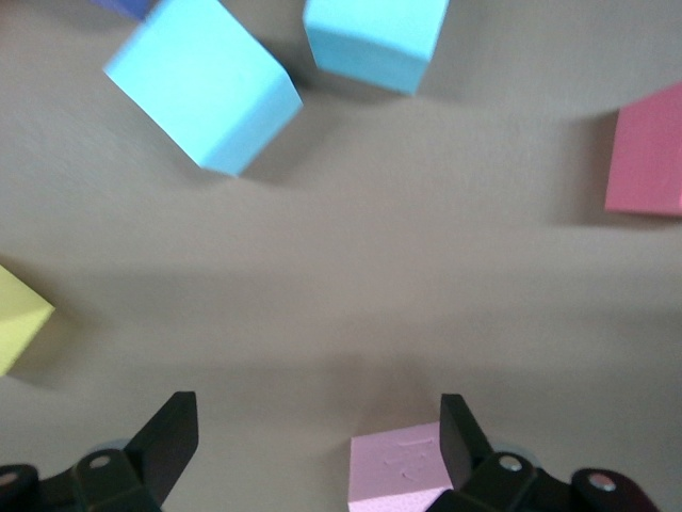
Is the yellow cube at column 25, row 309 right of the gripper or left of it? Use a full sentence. Horizontally, the yellow cube at column 25, row 309 is offset from the gripper to the left.
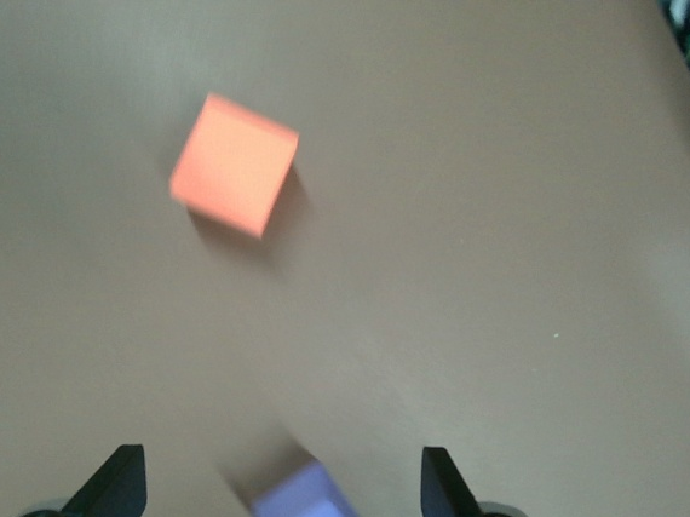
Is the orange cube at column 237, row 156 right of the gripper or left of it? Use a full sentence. Horizontally, the orange cube at column 237, row 156 is offset from the gripper to the left.
